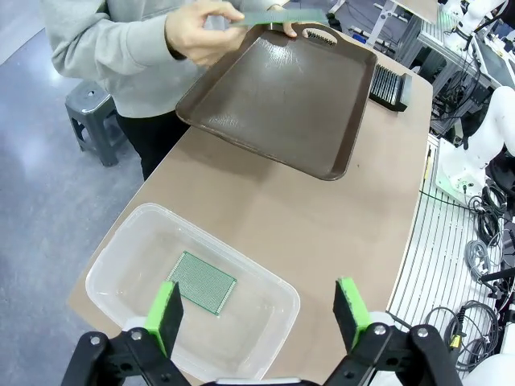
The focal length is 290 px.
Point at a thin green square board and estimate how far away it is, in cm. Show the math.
Position in the image: (206, 285)
Edges: (173, 267), (227, 297)
Size in pixels = √((227 - 173)² + (297 - 267)²) = 62 px
Physical size ≈ 11.7 cm
Depth = focal length × physical size / size in pixels = 290 × 11.7 / 62 = 54.7 cm
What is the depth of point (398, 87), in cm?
84.1
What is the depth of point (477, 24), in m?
1.182
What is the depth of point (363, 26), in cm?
268.6
